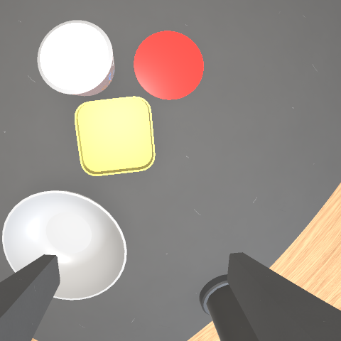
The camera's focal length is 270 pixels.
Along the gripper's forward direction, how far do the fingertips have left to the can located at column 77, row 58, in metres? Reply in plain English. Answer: In the gripper's forward direction, the gap from the tips to the can located at column 77, row 58 measures 0.112 m.
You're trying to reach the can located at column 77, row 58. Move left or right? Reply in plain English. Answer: To grasp the can located at column 77, row 58, the jaws have to slide left.
